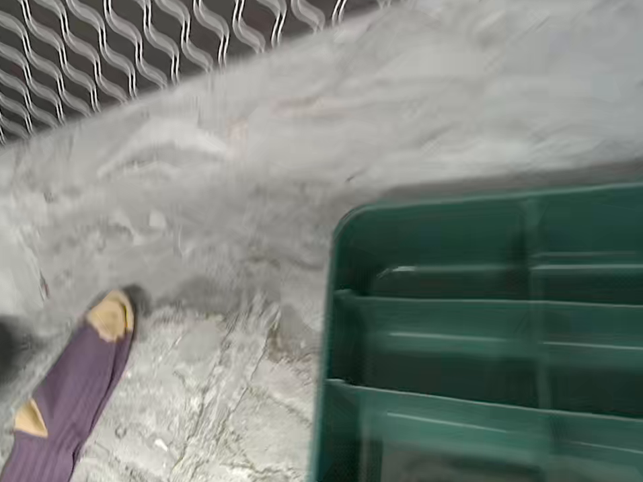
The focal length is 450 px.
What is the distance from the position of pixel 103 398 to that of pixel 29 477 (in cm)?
11.2

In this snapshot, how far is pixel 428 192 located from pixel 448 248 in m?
0.070

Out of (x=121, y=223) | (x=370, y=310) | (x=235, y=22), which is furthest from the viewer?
(x=235, y=22)

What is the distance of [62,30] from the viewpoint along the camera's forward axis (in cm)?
58.9

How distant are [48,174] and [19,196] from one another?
6.4 cm

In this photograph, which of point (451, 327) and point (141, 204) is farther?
point (141, 204)

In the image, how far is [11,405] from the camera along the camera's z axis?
0.458 metres

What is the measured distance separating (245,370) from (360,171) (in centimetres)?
21.0

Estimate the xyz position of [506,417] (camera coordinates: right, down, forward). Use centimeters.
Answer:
(11.1, 10.7, 33.7)

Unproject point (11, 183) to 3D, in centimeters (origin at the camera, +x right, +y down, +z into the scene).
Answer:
(-51.5, -9.3, 65.5)

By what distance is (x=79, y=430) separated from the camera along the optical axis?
414 millimetres

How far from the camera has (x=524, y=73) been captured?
1.545 feet

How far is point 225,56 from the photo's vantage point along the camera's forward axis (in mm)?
641

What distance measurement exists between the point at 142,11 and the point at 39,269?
0.361 m

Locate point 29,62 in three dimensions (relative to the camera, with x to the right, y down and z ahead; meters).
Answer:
(-0.455, -0.270, 0.626)

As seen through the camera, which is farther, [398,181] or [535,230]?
[398,181]

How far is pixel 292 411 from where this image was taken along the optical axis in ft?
1.252

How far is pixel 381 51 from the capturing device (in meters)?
0.534

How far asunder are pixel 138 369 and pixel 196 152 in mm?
258

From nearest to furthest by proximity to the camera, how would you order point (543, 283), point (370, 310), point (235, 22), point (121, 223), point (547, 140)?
point (370, 310) → point (543, 283) → point (547, 140) → point (121, 223) → point (235, 22)

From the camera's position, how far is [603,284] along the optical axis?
0.373m

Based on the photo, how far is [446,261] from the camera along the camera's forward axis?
0.401 m

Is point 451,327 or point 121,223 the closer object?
point 451,327
